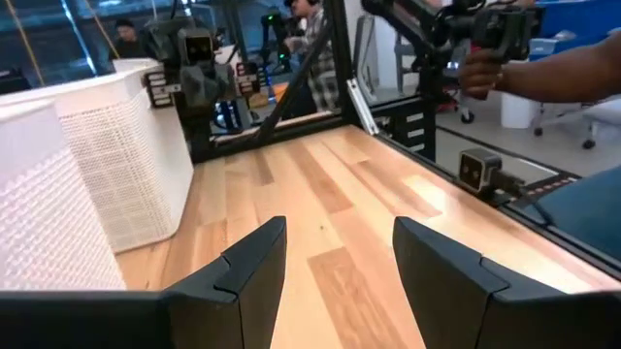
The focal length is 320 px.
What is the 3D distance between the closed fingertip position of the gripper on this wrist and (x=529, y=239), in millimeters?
295

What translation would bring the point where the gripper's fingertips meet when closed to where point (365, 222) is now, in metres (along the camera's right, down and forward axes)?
(0.052, 0.034, 0.267)

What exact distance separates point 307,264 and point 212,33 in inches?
15.86

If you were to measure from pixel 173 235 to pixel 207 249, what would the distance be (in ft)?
0.274

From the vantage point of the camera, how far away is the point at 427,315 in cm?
8.2

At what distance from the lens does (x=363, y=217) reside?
0.386 metres

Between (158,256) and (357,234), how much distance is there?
254mm

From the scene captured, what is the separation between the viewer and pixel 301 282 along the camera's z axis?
0.305 metres

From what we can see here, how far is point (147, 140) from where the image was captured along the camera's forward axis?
397mm

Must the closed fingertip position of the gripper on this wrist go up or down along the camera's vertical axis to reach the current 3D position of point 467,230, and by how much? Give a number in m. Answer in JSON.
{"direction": "down", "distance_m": 0.038}

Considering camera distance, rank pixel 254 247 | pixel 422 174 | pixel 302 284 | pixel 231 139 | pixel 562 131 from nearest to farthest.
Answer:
pixel 254 247 → pixel 302 284 → pixel 422 174 → pixel 231 139 → pixel 562 131

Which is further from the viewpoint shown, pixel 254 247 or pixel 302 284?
pixel 302 284

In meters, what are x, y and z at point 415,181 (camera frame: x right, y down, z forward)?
(0.147, 0.006, 0.452)

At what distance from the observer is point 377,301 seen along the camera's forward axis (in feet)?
0.876

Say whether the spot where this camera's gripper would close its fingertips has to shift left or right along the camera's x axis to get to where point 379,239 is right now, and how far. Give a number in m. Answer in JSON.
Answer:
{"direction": "right", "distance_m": 0.062}

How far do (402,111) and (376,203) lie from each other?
48.7 cm

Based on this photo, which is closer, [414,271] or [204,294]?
[204,294]

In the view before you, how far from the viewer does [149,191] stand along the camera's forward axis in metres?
0.395

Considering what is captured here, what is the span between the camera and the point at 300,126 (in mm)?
766

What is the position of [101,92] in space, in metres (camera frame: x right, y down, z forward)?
(-0.227, -0.091, 0.333)

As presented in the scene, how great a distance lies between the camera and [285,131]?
29.25 inches

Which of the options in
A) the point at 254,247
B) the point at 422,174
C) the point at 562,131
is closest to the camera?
the point at 254,247

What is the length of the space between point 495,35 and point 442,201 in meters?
0.279

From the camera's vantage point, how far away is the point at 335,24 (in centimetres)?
70.5

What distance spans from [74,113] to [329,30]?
1.797ft

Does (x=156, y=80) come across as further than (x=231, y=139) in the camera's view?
No

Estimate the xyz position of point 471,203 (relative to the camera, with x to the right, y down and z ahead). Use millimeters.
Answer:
(194, 31, 384)
